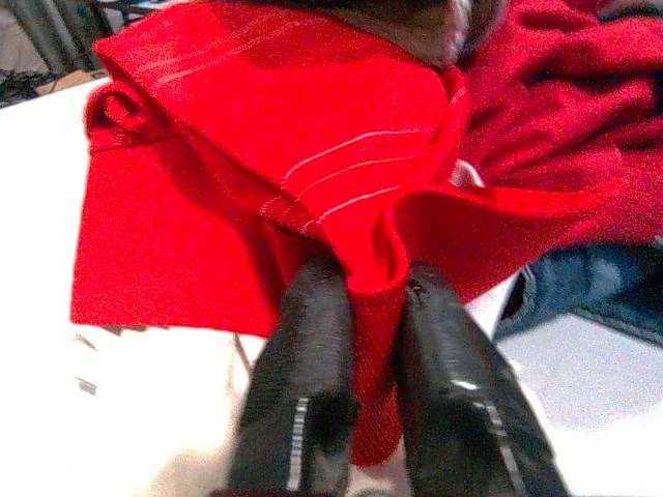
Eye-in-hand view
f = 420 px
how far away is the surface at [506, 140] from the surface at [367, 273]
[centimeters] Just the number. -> 11.3
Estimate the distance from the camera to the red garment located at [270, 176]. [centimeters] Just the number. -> 10.5
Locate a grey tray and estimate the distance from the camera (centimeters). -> no grey tray in this image
